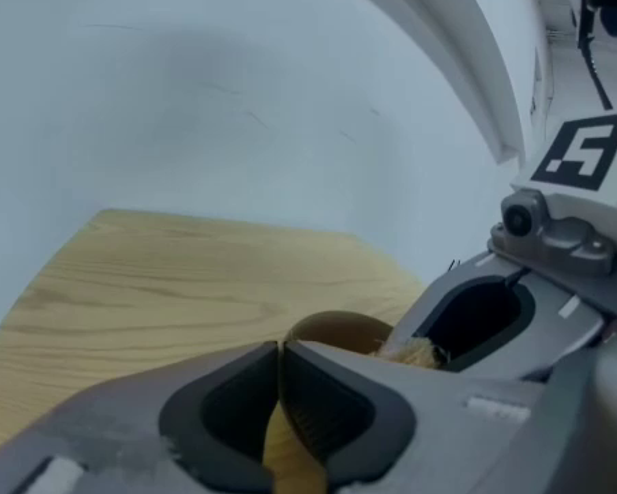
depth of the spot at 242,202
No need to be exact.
39 cm or so.

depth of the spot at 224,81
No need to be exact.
27 cm or so.

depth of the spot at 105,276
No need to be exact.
15 cm or so.

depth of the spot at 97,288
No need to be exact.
13 cm or so.

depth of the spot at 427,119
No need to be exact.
58 cm or so.

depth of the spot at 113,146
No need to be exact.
22 cm or so.

